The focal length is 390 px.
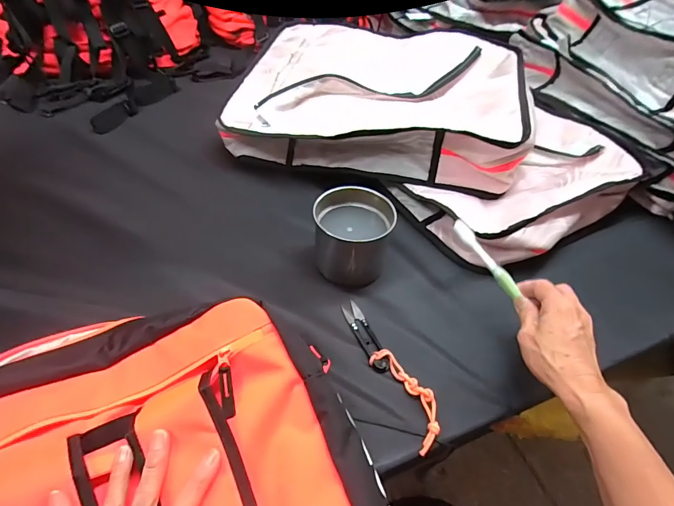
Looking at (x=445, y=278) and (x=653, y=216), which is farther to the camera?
(x=653, y=216)

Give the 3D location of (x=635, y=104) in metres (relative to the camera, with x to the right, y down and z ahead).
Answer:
(0.483, -0.239, 0.625)

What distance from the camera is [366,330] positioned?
0.47m

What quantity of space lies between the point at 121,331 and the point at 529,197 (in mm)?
572

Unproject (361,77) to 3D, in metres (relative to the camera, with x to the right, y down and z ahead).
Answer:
(0.045, -0.320, 0.707)

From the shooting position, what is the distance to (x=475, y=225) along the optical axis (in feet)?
1.71

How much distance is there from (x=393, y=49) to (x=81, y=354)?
72.0 centimetres

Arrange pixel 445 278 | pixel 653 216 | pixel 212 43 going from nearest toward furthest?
pixel 445 278, pixel 653 216, pixel 212 43

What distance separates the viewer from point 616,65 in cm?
69.9

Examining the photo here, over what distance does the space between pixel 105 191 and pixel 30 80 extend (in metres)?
0.45

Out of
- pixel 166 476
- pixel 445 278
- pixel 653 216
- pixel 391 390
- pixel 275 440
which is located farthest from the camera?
pixel 653 216

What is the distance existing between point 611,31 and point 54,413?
1.02 metres

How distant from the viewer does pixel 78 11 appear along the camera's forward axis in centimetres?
80.0

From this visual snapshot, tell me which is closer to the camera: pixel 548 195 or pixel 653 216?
pixel 548 195

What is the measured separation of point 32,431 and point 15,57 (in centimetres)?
83.0

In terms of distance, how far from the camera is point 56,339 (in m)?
0.41

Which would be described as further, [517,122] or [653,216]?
[653,216]

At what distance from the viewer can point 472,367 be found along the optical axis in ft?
1.50

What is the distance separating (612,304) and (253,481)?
503 mm

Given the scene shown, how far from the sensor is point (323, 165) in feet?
2.15

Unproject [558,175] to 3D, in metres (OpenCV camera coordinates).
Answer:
(0.366, -0.128, 0.639)

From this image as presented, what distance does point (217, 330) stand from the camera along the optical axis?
1.293ft

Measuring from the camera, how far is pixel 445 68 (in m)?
0.70
